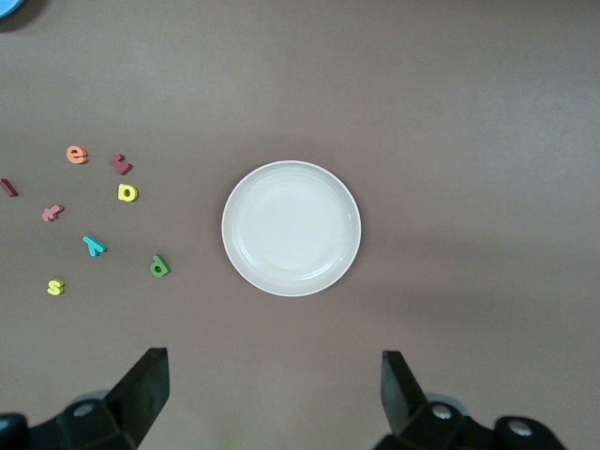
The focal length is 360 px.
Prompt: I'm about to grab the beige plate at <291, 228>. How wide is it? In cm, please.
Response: 19.9

